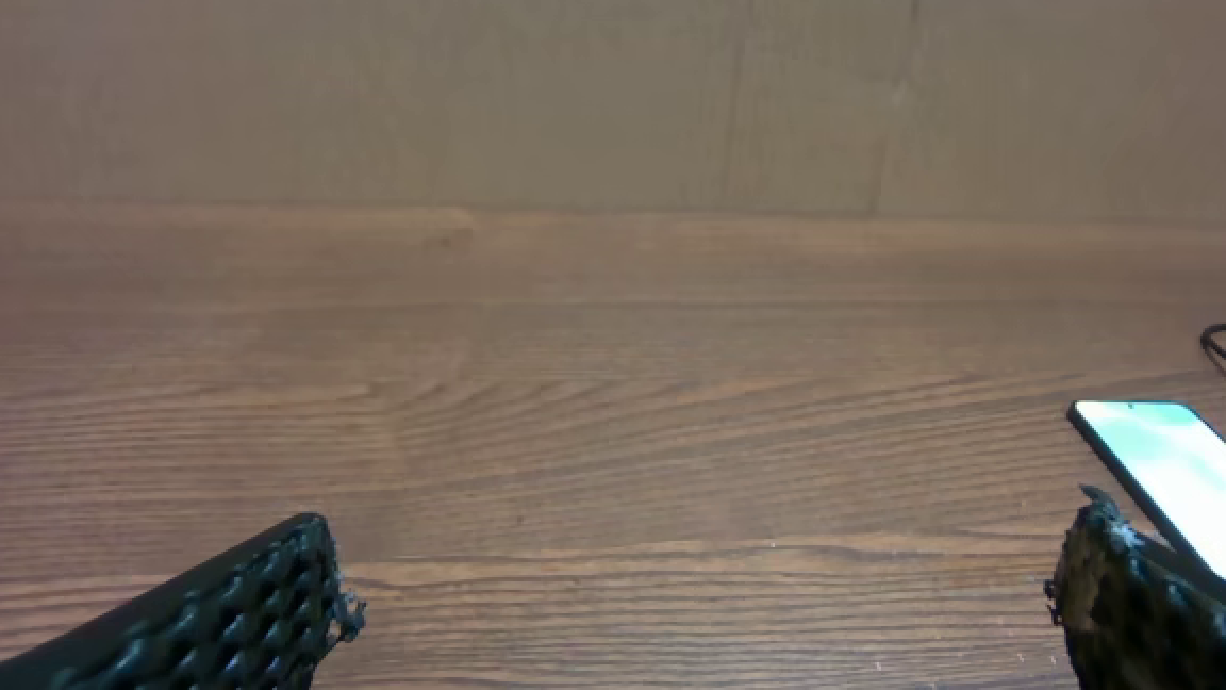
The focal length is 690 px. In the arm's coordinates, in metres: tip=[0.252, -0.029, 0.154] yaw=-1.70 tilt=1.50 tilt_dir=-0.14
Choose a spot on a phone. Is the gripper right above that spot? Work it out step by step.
Phone: at (1218, 510)
Where the gripper would land: below the image
Gap right in the image: about 0.285 m
Gap up in the image: about 0.179 m
Image right, in the arm's axes = (cos(yaw), sin(yaw)) = (cos(-1.70), sin(-1.70)) = (-0.129, -0.992)
Image up, in the arm's axes = (-sin(yaw), cos(yaw)) = (0.992, -0.129)
Move = gap right * image right + gap up * image up = 0.285 * (-0.129, -0.992) + 0.179 * (0.992, -0.129) = (0.141, -0.306) m
Target = tip + move = (0.252, -0.029) + (0.141, -0.306) = (0.393, -0.335) m
Distance to move = sqrt(0.141^2 + (-0.306)^2) = 0.337 m
Lined up (within 0.02 m)? 0.337 >= 0.02, so no
